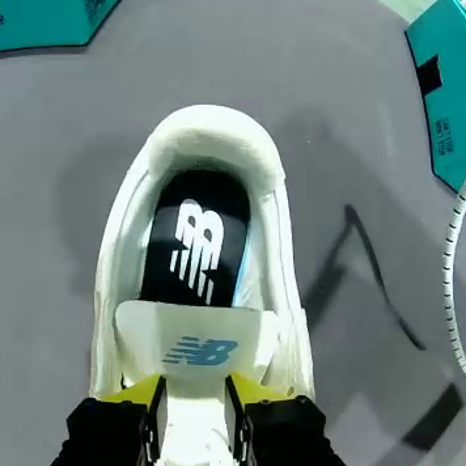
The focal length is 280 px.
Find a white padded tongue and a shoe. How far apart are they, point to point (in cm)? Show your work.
White padded tongue: pixel (185, 343), depth ≈ 11.6 cm
Shoe: pixel (203, 282), depth ≈ 13.0 cm
Offset in the image plane ≈ 2.7 cm
Depth offset = 13.0 - 11.6 = 1.4 cm
Straight-line distance = √(offset in the image plane² + depth offset²) = √(2.7² + 1.4²) = 3.0 cm
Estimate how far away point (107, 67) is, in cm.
19.0
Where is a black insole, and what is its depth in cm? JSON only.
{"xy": [177, 254], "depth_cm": 12.8}
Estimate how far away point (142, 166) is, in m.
0.105
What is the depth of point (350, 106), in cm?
20.9
